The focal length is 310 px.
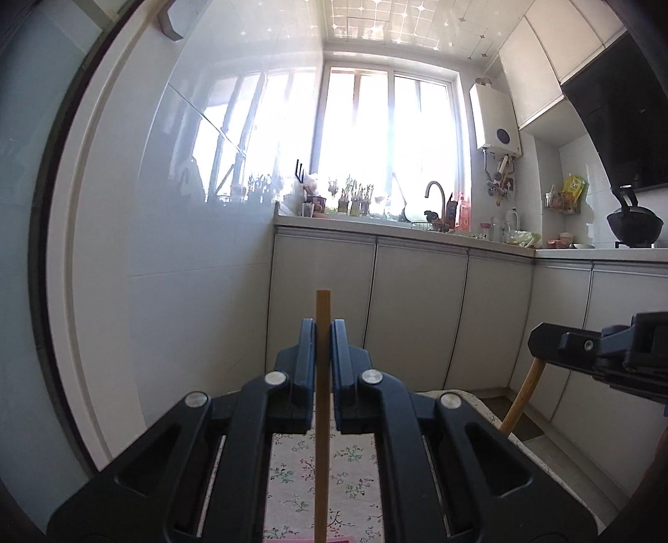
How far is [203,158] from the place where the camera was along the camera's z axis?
0.424m

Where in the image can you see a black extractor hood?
(622,125)

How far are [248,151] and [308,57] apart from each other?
0.930m

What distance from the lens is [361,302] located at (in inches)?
37.62

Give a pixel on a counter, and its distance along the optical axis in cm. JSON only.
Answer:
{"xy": [418, 232], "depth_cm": 92.2}

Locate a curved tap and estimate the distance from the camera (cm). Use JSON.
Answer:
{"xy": [444, 204], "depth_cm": 130.1}

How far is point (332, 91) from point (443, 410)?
201.3 centimetres

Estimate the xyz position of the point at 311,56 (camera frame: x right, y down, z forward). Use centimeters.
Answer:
(-5.6, -118.7, 113.2)

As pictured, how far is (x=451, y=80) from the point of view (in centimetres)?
146.9

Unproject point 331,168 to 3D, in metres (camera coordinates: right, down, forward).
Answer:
(0.069, -0.610, 1.593)

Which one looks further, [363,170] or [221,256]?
[363,170]

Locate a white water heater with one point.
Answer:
(495, 121)

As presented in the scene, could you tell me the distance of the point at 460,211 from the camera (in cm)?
145.3

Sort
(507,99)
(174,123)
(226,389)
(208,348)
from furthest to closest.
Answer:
1. (507,99)
2. (226,389)
3. (208,348)
4. (174,123)

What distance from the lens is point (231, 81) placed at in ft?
1.448

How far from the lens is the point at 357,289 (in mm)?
955

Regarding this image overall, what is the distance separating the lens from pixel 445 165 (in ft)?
5.020

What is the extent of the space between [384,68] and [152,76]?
204.0cm

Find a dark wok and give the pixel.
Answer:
(635,226)

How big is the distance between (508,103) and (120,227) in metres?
2.092

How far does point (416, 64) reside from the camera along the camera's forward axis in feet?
4.652

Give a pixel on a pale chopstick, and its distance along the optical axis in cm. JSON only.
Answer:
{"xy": [322, 418], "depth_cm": 9.7}

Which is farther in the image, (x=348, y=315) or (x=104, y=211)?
(x=348, y=315)
